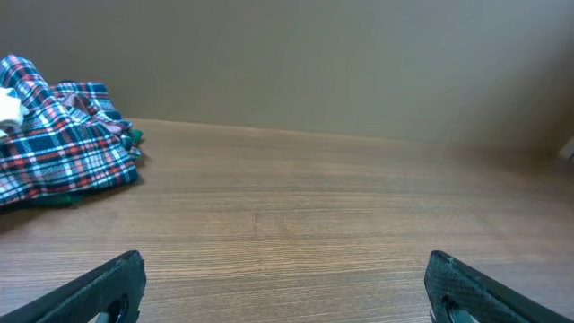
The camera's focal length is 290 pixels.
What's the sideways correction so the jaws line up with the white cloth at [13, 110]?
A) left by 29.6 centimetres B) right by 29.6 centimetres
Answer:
A
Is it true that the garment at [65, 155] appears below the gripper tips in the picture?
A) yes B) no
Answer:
B
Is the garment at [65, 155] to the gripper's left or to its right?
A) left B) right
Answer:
A
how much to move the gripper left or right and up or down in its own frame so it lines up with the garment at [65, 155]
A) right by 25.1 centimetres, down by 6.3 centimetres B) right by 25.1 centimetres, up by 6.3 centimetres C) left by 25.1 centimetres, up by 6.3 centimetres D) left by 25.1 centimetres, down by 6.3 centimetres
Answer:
D
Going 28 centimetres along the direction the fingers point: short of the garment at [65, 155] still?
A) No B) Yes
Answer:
A
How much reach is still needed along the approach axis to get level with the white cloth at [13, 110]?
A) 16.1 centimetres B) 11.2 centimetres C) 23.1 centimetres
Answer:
C
